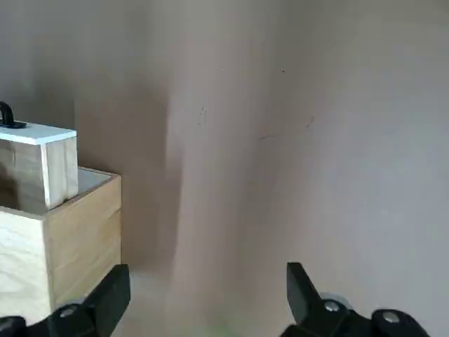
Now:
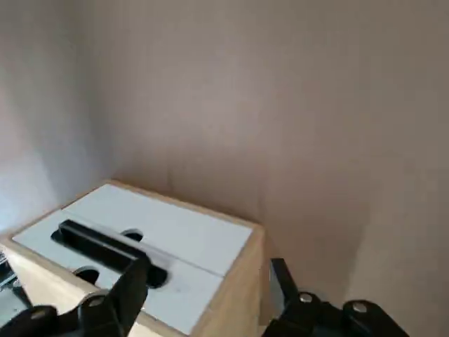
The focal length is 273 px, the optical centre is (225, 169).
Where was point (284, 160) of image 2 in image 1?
[133, 121]
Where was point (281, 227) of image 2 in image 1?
[134, 174]
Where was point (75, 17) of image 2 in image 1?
out of view
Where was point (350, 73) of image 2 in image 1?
[165, 65]
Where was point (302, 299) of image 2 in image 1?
on the gripper
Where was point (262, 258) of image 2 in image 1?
[121, 204]
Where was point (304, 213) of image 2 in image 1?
[147, 160]
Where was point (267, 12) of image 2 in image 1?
[119, 24]
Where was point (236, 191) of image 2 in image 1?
[102, 148]
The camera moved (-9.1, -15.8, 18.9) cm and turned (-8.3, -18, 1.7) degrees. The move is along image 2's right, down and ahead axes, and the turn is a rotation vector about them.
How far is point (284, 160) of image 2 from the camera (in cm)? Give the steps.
Same point in image 1: (133, 121)
Lens distortion: small
With the camera's turn undone = (133, 121) rotated by (8.3, 18, -1.7) degrees = (219, 84)
Shift in y = 84 - 160 = -76 px
Pixels from centre = 84 - 169 = -85 px
Depth = (focal length · move down - pixels from centre · move ahead) / shift = (273 · (-15.8) - (-85) · 18.9) / (-76) = (-4313.4 - (-1606.5)) / (-76) = -2706.9 / (-76) = 35.6 cm
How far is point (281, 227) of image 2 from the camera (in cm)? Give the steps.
Same point in image 1: (134, 174)
Lens distortion: small
With the camera's turn undone = (134, 174) rotated by (8.3, 18, -1.7) degrees = (222, 136)
Shift in y = 136 - 227 = -91 px
Pixels from centre = 136 - 169 = -33 px
Depth = (focal length · move down - pixels from centre · move ahead) / shift = (273 · (-15.8) - (-33) · 18.9) / (-91) = (-4313.4 - (-623.7)) / (-91) = -3689.7 / (-91) = 40.5 cm
